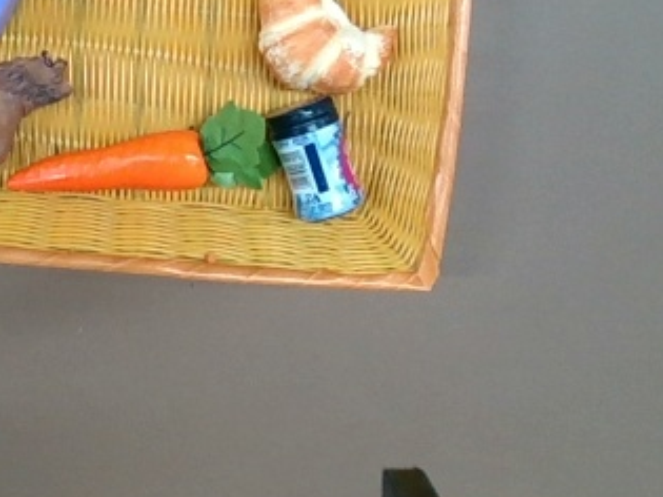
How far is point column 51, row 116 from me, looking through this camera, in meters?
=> 0.547 meters, roughly.
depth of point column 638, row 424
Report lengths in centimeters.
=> That's 69.0 centimeters.
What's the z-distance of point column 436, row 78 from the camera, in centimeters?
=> Estimated at 54.7 centimeters.
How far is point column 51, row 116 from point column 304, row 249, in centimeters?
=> Straight line: 20.0 centimeters.
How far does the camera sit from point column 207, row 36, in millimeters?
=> The camera is 557 millimeters from point column 207, row 36.
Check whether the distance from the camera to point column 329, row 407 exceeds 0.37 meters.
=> yes
